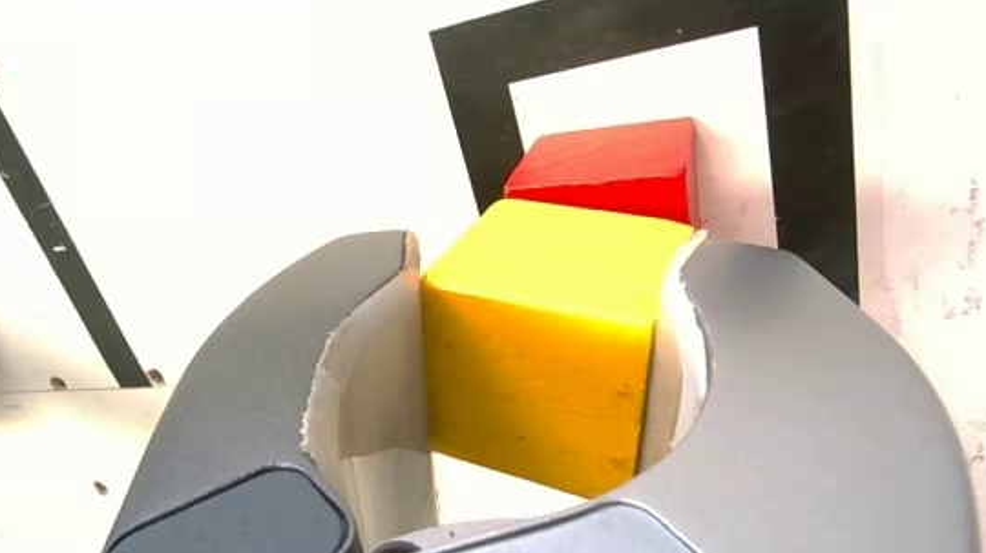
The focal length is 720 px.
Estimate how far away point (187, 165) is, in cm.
24.4
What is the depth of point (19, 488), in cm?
40.2
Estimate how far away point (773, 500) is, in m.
0.062
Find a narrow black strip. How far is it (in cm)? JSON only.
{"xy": [41, 230], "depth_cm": 28.7}
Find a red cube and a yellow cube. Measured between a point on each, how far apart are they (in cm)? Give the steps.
Red cube: at (614, 170), depth ~ 15.8 cm
Yellow cube: at (541, 338), depth ~ 10.5 cm
Difference in the image plane ~ 4.3 cm
Depth difference = 15.8 - 10.5 = 5.3 cm
Total distance = sqrt(difference in the image plane**2 + depth difference**2) = sqrt(4.3**2 + 5.3**2) = 6.8 cm
